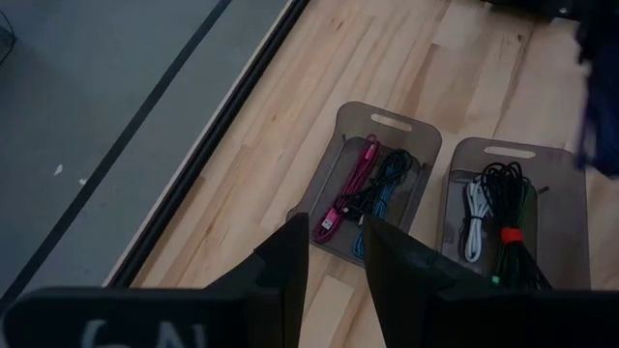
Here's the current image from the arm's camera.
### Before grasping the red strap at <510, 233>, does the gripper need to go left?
No

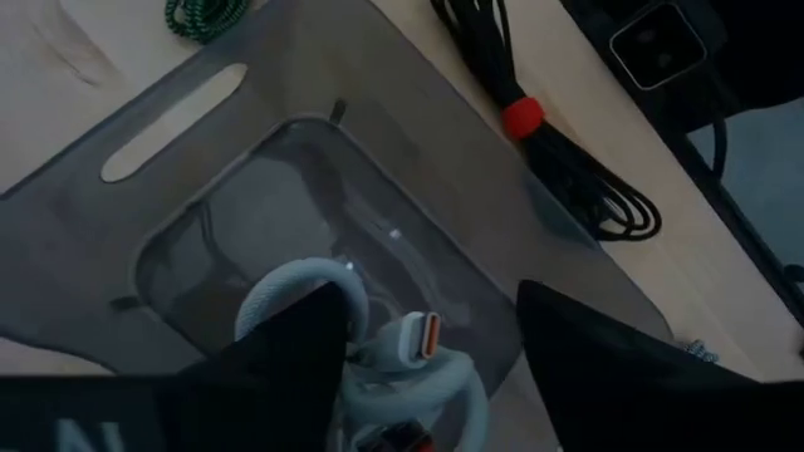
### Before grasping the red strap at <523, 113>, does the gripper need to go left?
No

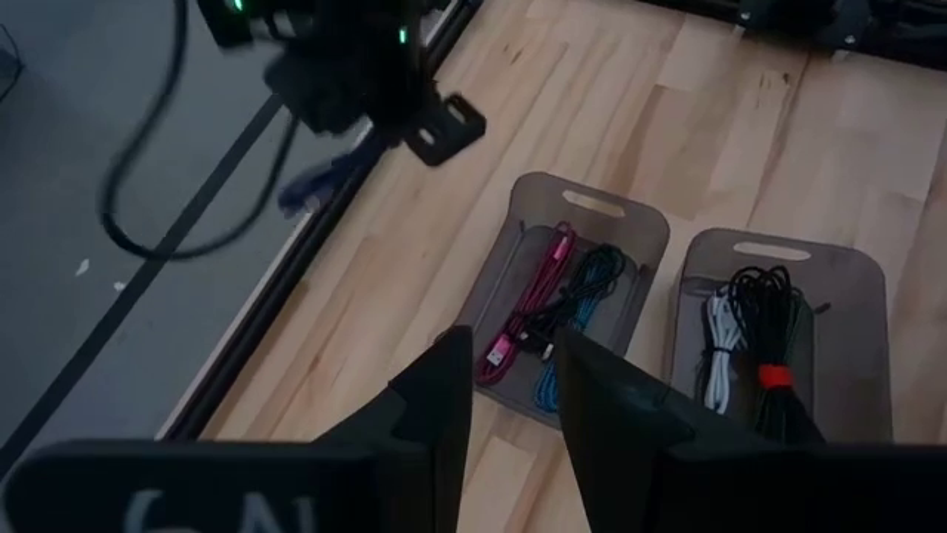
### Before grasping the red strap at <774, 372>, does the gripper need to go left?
No

